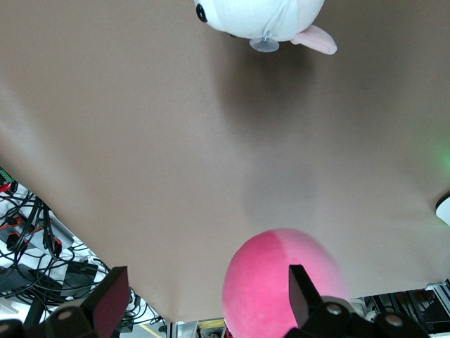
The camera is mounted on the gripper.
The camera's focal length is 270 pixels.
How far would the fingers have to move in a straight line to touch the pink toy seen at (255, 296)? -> 13.9 cm.
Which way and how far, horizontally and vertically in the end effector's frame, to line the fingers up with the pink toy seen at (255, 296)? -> Right: 4.1 cm, down: 8.2 cm.
